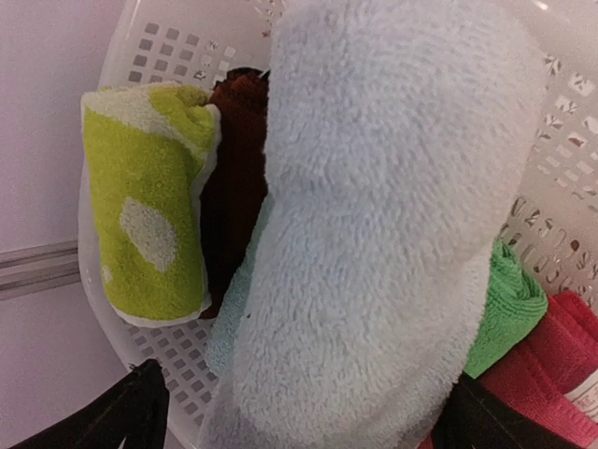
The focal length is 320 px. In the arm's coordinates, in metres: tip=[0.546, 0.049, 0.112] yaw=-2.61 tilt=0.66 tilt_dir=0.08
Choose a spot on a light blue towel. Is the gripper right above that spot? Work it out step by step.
Light blue towel: pixel (219, 351)
Spot straight below the gripper: (297, 380)
Gap right in the image ≈ -0.086 m
Gap up in the image ≈ -0.043 m (measured parallel to the ground, though from here the point appears above the landing spot)
Image right, in the arm's axes = (cos(yaw), sin(yaw)) = (cos(-2.61), sin(-2.61)) = (-0.862, -0.507)
Image up, in the arm's axes = (-sin(yaw), cos(yaw)) = (0.507, -0.862)
Move = gap right × image right + gap up × image up = -0.086 × (-0.862, -0.507) + (-0.043) × (0.507, -0.862) = (0.052, 0.081) m
Target = tip + move = (0.546, 0.049) + (0.052, 0.081) = (0.598, 0.130) m
Distance to move = √(0.052² + 0.081²) = 0.096 m
Lined up (within 0.02 m)? 0.096 ≥ 0.02, so no
